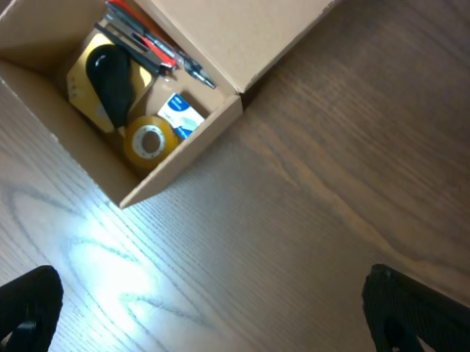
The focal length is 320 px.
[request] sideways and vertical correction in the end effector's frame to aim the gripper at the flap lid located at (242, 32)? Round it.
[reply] right 2 centimetres / up 7 centimetres
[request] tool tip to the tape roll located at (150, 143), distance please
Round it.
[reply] approx 26 centimetres
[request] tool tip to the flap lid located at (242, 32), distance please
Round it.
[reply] approx 20 centimetres
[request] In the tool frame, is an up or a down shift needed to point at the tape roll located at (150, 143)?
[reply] down
